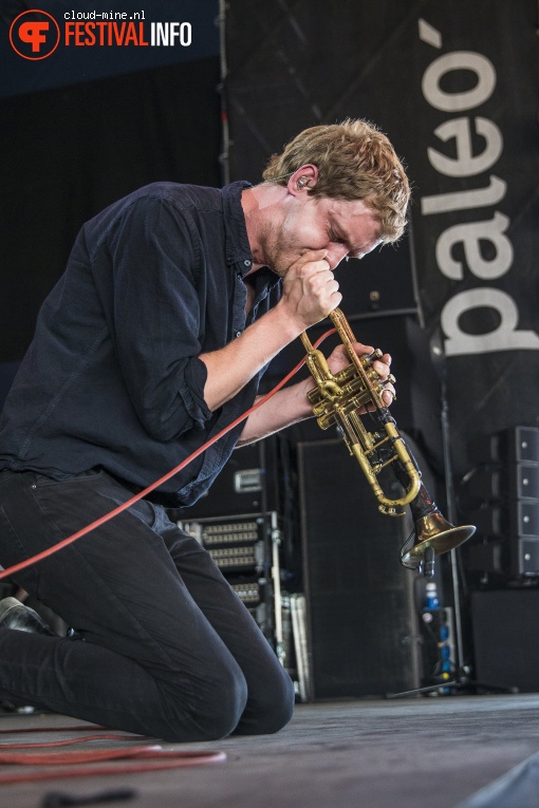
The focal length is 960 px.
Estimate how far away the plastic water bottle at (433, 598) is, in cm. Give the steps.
Endpoints: (432, 581), (432, 610)
True size ≈ 14.6 cm
Size in the image = 610 - 581 = 29 px
Distance = focal length · true size / size in the image = 960 · 14.6 / 29 = 483.3 cm
